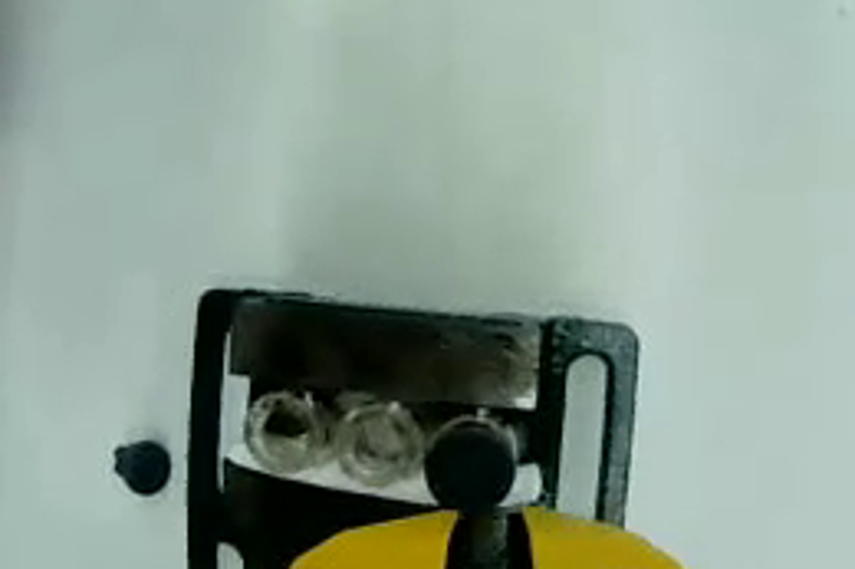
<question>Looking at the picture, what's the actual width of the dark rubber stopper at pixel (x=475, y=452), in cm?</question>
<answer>Around 1.9 centimeters.</answer>
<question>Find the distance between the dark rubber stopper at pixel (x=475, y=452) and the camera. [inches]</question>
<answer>Around 5.4 inches.</answer>
